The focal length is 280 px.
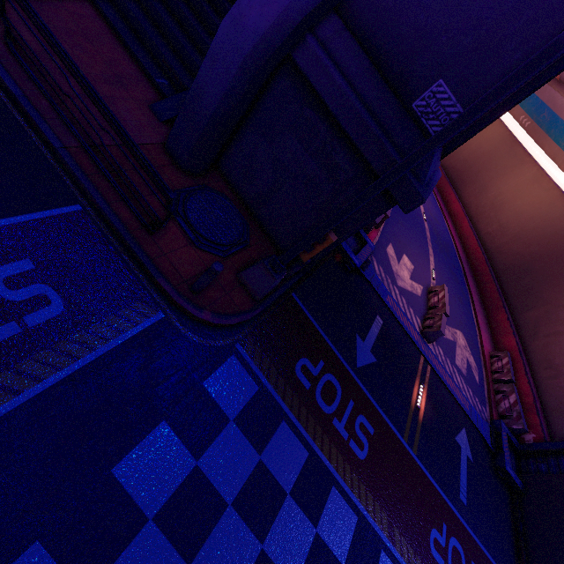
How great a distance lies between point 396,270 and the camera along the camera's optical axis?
45.9 feet

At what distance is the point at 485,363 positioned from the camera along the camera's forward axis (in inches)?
628

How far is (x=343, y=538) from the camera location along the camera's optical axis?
582 centimetres

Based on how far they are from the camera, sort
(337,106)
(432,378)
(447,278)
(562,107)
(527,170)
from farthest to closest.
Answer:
1. (527,170)
2. (562,107)
3. (447,278)
4. (432,378)
5. (337,106)

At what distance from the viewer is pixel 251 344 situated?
6.52 m

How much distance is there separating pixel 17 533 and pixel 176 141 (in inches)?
292

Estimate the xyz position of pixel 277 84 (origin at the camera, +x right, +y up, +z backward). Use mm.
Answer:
(-111, 4549, -6484)

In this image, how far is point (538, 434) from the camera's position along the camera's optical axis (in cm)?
1286

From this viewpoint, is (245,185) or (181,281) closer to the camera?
(181,281)

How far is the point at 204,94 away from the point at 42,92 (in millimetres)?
3219

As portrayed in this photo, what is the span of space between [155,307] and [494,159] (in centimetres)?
3521

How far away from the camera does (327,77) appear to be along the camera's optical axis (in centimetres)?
567

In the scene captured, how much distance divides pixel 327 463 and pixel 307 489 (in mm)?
784

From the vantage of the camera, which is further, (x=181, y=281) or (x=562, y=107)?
(x=562, y=107)

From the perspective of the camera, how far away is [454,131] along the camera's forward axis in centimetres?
396

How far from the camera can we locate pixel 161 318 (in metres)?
5.46

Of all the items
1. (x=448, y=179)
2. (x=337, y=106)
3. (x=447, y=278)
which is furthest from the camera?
(x=448, y=179)

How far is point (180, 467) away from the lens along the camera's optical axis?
457 cm

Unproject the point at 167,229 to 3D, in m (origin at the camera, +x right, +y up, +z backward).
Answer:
(-2.52, 1.16, -6.23)

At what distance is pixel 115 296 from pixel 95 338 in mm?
824

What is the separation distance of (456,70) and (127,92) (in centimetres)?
762

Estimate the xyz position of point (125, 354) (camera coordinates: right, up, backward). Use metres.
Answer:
(-2.66, -1.24, -4.79)

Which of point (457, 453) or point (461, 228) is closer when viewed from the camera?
point (457, 453)
